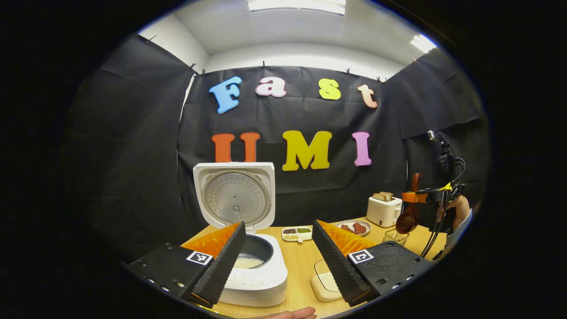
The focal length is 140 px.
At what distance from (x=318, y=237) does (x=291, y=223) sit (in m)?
0.82

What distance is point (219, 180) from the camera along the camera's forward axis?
0.35m

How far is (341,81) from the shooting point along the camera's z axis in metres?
0.92

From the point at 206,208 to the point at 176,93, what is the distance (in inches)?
35.62

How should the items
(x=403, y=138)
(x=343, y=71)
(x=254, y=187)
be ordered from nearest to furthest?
(x=254, y=187) < (x=403, y=138) < (x=343, y=71)

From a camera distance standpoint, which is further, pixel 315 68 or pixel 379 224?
pixel 315 68

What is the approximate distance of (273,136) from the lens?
2.820 feet

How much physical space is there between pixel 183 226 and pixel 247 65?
145.7cm

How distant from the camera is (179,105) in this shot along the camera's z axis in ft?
2.30

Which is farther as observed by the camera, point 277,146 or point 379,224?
point 277,146

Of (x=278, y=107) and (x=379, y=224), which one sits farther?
(x=278, y=107)

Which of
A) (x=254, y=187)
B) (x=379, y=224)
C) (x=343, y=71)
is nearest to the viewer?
(x=254, y=187)

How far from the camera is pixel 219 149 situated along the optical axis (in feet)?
2.67

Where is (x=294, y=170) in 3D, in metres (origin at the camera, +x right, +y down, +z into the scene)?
(0.067, 0.062, 0.864)

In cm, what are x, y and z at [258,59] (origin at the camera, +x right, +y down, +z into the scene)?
(-21.6, -99.9, 90.3)

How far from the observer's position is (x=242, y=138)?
83.7 cm

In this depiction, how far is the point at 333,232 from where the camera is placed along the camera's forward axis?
0.11m

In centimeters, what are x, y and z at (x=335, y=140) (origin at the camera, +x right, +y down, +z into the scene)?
(34.9, -16.2, 89.5)

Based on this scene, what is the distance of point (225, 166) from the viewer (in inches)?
13.35

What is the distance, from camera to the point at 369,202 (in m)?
0.66

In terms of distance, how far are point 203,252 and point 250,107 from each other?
0.93 meters

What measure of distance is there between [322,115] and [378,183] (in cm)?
72.0

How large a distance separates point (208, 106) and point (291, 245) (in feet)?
3.44
